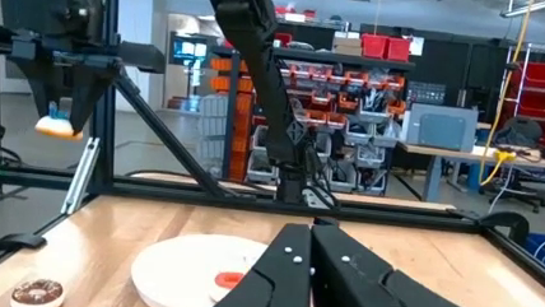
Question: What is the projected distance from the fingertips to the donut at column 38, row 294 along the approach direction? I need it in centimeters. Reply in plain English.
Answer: The remaining forward travel before the fingers are even with the donut at column 38, row 294 is 24.6 cm.

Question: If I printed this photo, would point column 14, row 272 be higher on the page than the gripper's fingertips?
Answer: No.

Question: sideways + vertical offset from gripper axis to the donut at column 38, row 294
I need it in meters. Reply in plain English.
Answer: The sideways and vertical offset from the gripper's axis to the donut at column 38, row 294 is 0.246 m to the left and 0.216 m down.

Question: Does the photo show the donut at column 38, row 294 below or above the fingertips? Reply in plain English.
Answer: In the photo, the donut at column 38, row 294 is below the fingertips.

